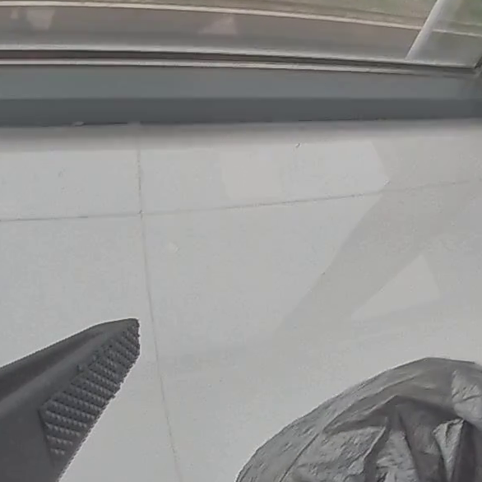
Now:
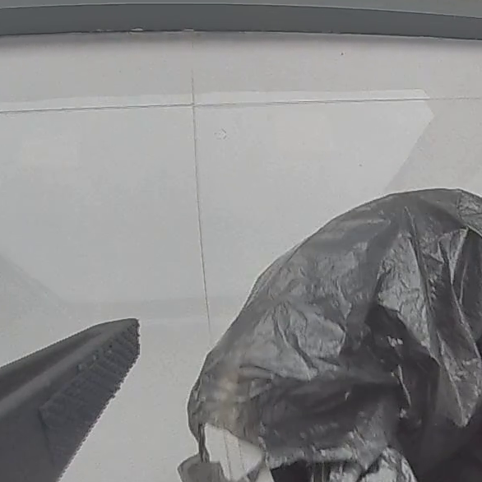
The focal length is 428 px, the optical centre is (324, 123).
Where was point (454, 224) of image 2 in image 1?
[448, 416]
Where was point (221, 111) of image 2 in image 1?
[172, 217]
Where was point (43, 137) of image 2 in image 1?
out of view
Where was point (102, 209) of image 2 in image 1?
[49, 336]
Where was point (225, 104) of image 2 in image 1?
[176, 208]
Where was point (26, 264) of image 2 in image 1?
out of view
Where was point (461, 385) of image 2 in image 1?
out of view
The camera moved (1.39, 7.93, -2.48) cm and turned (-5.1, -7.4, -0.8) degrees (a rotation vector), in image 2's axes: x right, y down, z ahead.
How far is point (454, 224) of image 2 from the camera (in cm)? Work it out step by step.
In image 1: (448, 416)
Lens distortion: too large to triangulate
Estimated depth ≈ 22.7 cm
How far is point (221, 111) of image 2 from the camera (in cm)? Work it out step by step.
In image 1: (172, 217)
Lens distortion: too large to triangulate
Estimated depth ≈ 53.2 cm
